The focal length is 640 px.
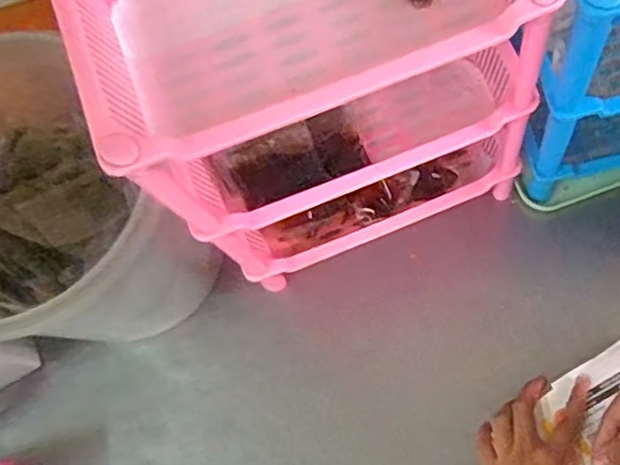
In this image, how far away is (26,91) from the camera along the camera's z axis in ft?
2.30

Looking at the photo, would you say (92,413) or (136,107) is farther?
(92,413)

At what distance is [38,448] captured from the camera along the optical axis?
721 millimetres

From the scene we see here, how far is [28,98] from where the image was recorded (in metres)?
0.70

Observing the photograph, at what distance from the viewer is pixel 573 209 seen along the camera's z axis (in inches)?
26.23

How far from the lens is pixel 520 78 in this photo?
502mm

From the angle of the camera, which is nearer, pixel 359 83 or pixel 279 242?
pixel 359 83

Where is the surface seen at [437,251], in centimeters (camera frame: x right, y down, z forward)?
(14.4, 2.1, 70.0)

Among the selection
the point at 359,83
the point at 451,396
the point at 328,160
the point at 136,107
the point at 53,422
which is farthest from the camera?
the point at 53,422

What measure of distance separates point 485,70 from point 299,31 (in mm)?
196

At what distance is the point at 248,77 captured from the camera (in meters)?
0.47

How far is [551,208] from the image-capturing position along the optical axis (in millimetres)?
674

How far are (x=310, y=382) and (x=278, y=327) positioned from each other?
0.07 metres

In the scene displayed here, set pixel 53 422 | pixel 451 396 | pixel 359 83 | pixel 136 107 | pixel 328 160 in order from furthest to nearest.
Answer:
pixel 53 422, pixel 451 396, pixel 328 160, pixel 136 107, pixel 359 83

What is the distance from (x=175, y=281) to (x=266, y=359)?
14.1 centimetres

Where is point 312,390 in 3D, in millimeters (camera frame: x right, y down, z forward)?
(6, 167, 685)

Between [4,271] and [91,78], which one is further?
[4,271]

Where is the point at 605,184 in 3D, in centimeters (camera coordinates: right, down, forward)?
(31.9, -5.2, 64.7)

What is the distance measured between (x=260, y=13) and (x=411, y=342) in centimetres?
36.7

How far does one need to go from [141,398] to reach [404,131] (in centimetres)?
39.3

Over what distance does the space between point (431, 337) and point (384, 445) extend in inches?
4.80

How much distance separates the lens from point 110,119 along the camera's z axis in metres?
0.43

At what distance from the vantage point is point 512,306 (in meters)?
0.68
